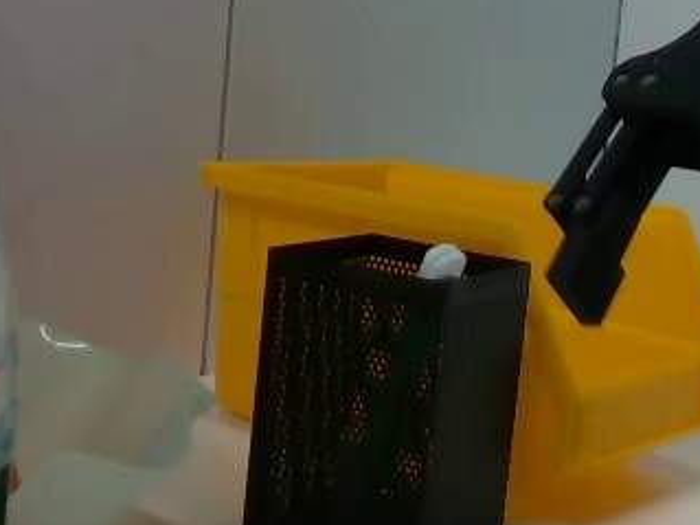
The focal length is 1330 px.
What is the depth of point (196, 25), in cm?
67.8
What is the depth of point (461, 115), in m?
0.875
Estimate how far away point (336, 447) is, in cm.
46.1
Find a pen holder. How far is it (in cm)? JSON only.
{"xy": [387, 367], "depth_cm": 45.0}
